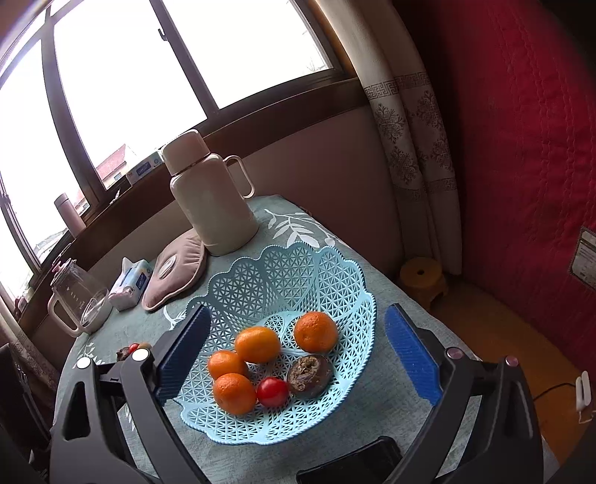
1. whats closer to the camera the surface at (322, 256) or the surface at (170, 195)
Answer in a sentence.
The surface at (322, 256) is in front.
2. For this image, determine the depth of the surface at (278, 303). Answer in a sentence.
Its depth is about 27.0 centimeters.
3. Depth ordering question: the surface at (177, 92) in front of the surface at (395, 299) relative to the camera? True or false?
false
